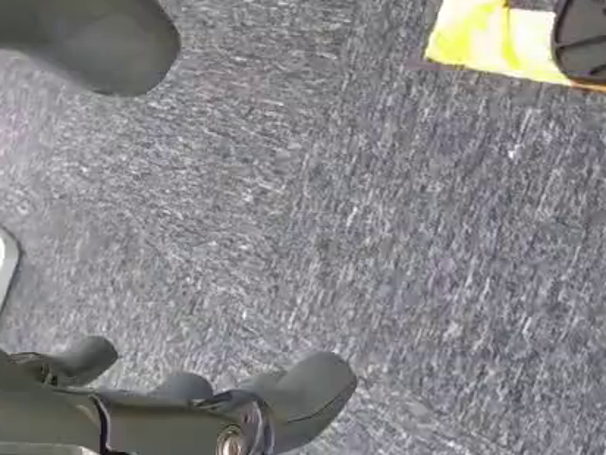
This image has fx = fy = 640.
depth from camera for point (x=253, y=281)
(in cm) Roughly is fine.

about 81 cm

Order point (x=347, y=439) and point (x=254, y=22) by distance to the camera: which is closest?

point (x=347, y=439)

How much distance separates the camera from point (x=267, y=65) (cm)? Roughly is fine.

about 84 cm

does point (x=298, y=162) sit further than 100 cm away from the lens
Answer yes or no.

no

Point (x=486, y=115) is how far from the camera (cm)? Roughly is fine.

about 68 cm

